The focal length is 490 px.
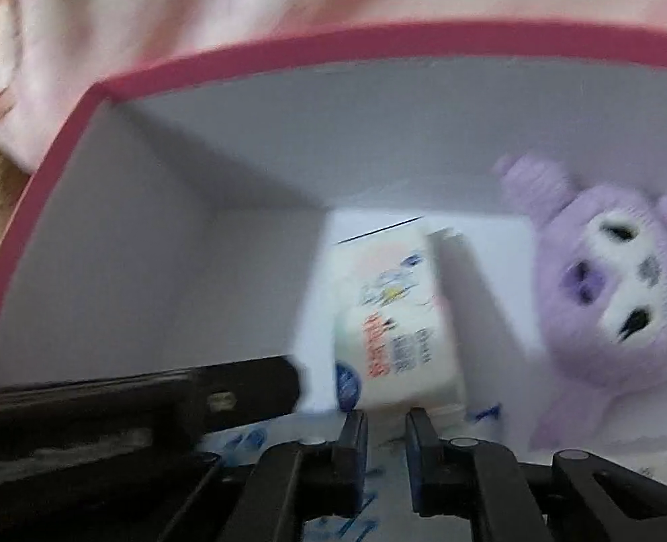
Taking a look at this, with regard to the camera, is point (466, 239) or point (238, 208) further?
point (238, 208)

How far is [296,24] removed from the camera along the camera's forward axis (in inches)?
7.18

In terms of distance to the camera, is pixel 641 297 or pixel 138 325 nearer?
pixel 641 297

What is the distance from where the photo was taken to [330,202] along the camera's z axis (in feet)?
0.828

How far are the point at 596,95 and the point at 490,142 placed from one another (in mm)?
47

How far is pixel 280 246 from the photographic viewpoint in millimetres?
253

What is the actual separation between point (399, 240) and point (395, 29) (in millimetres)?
85

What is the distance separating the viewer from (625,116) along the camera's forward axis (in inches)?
5.83

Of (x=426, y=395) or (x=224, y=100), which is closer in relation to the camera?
(x=426, y=395)

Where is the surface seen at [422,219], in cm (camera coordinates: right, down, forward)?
(4.1, -2.4, 23.2)

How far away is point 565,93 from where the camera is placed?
0.150 meters

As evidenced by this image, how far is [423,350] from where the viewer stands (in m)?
0.166

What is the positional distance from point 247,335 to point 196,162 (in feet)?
0.299

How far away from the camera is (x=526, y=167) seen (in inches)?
6.99

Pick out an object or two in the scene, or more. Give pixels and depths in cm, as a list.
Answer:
- white printed tissue pack (395, 334): 17.2 cm
- pink-rimmed box (455, 35): 14.4 cm
- fluffy purple plush toy (643, 287): 15.0 cm

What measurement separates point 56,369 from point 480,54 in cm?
20.6

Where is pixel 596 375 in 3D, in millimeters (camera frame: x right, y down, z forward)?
(93, 36, 158)

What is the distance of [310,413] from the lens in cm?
20.2
